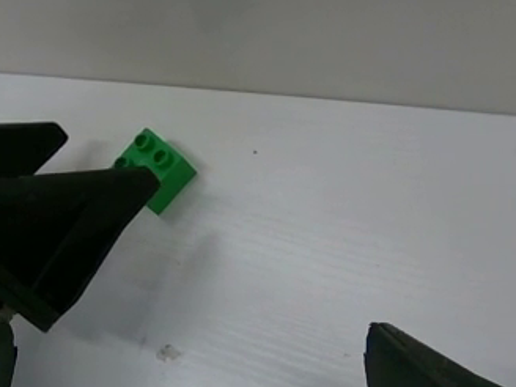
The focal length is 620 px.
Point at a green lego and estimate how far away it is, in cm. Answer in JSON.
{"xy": [150, 151], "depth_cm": 32.6}
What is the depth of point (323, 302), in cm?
28.4
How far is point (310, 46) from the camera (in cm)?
27.8
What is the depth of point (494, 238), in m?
0.26
